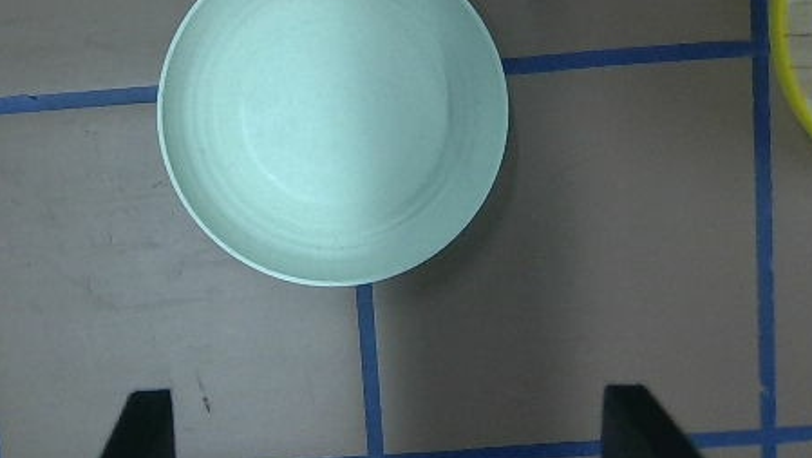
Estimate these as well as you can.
Across and up/down, how far is the empty pale green plate at (333, 109) from where the TCP is pointing (centimeters)?
Answer:
left 0.4 centimetres, then up 2.7 centimetres
how far do I still have to push forward to be even with the empty pale green plate at (333, 109)
Use centimeters.
Answer:
about 34.1 centimetres
